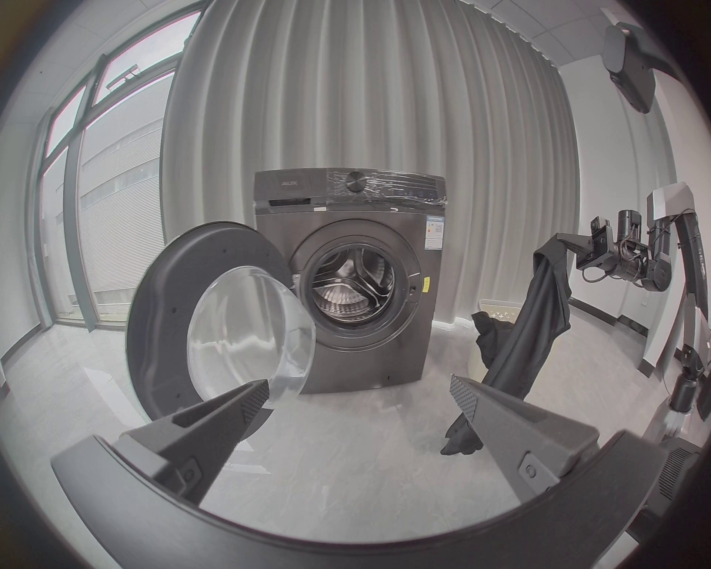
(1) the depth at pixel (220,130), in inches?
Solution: about 26 inches
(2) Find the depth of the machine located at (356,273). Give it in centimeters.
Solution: about 89 centimeters
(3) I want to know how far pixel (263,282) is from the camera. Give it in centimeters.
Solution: about 38 centimeters
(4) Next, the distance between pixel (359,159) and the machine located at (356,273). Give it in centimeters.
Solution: about 58 centimeters
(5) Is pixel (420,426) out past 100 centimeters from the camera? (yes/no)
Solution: no
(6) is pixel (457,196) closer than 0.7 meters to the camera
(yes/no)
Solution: no
